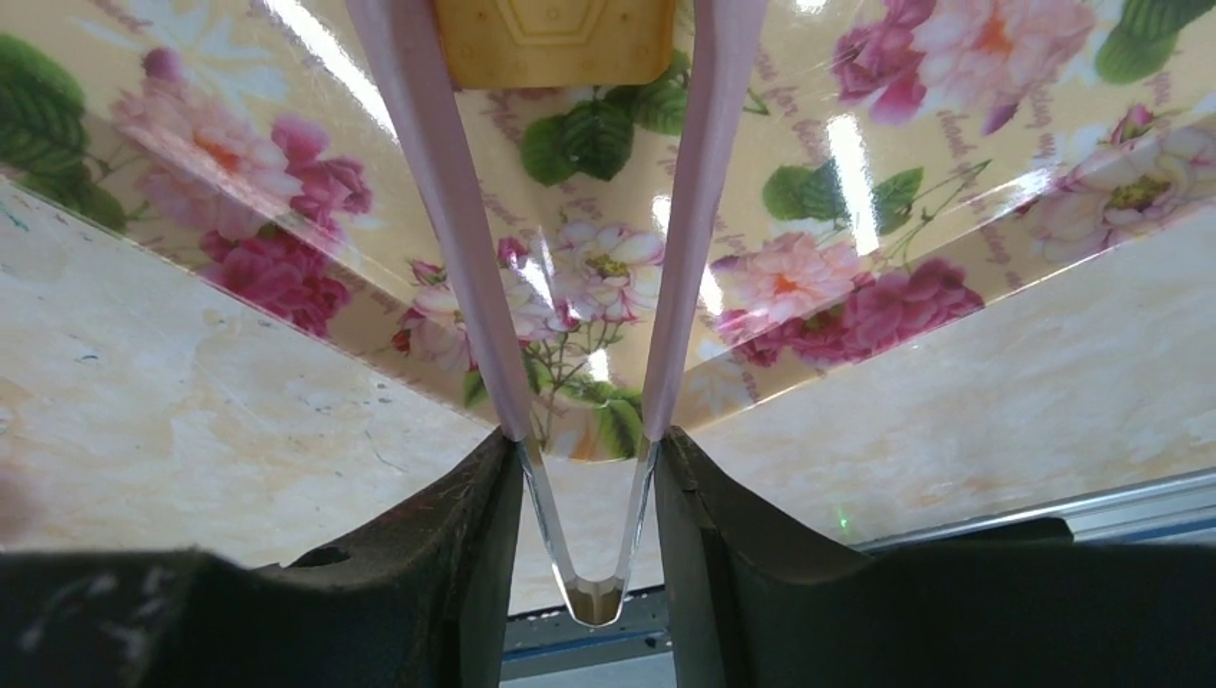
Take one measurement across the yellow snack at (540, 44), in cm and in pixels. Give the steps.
Actual size ≈ 3.7 cm
Edges: (443, 44), (671, 44)
Size in the image = 671 − 443 = 228 px
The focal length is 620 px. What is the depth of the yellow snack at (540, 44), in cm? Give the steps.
Depth = focal length × actual size ÷ size in the image = 620 × 3.7 ÷ 228 = 10.1 cm
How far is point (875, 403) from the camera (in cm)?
21.0
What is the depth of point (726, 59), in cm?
9.1
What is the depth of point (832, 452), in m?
0.235
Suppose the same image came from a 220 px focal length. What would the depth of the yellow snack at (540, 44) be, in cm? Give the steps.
Depth = focal length × actual size ÷ size in the image = 220 × 3.7 ÷ 228 = 3.6 cm
